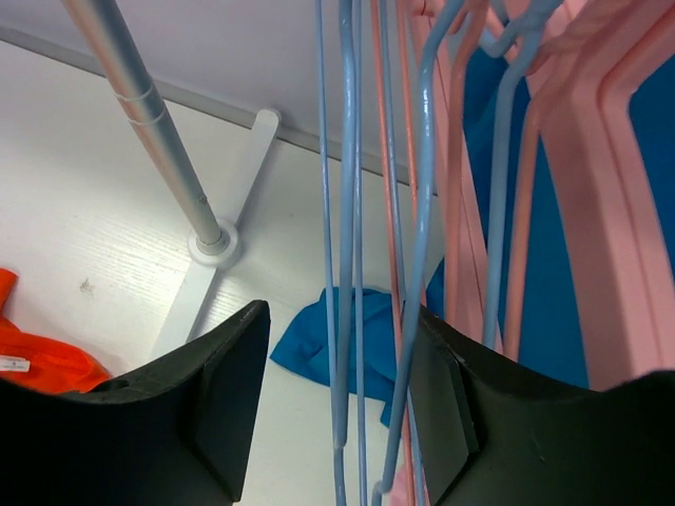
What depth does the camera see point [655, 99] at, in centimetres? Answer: Approximately 14.4 cm
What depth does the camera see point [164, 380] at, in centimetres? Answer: Approximately 7.8 cm
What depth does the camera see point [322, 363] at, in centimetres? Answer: Approximately 42.4 cm
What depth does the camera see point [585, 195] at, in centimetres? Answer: Approximately 10.2 cm
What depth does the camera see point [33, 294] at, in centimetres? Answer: Approximately 45.0 cm
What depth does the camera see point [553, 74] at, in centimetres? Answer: Approximately 10.8 cm
